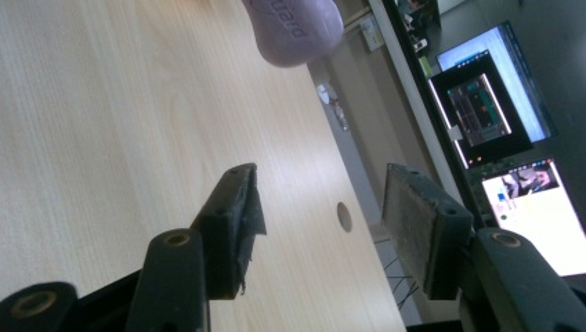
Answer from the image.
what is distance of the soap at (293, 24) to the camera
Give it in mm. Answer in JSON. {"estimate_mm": 155}
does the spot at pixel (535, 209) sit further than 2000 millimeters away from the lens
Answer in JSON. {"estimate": false}
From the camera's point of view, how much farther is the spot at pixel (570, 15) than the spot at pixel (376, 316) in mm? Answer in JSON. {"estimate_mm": 2642}
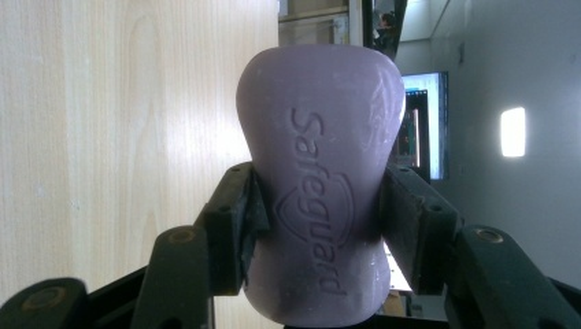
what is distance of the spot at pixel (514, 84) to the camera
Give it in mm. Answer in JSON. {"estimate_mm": 3139}
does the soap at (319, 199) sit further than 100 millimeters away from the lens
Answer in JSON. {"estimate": false}
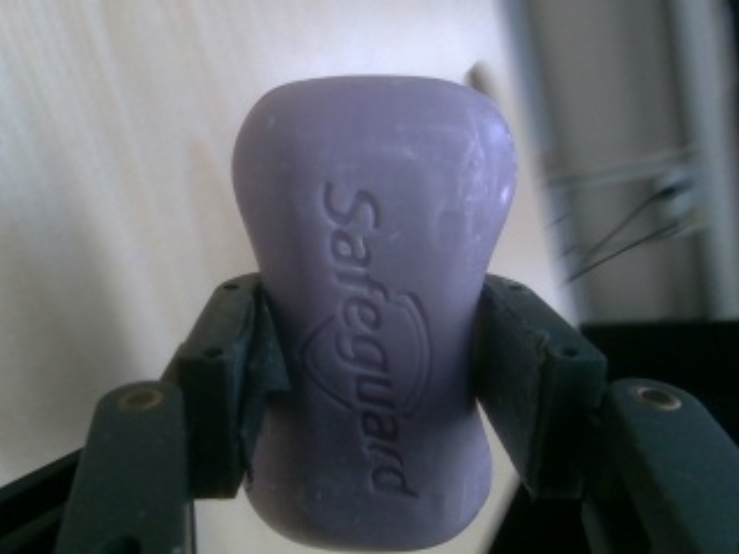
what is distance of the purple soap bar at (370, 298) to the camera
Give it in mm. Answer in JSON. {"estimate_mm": 78}
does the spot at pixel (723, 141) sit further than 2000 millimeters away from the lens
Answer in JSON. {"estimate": false}
